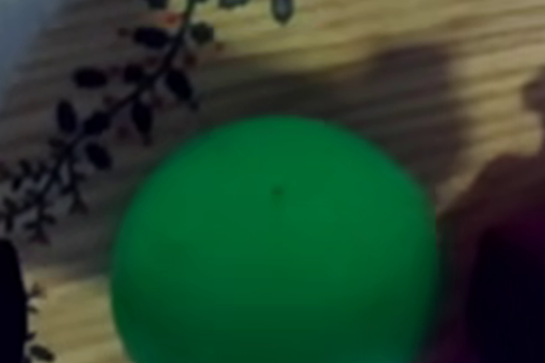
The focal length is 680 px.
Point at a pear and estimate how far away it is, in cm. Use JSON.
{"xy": [275, 270], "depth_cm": 12.7}
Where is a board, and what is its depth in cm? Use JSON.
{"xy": [353, 32], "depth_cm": 15.4}
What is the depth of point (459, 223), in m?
0.18
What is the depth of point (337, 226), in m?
0.13
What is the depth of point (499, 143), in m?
0.17
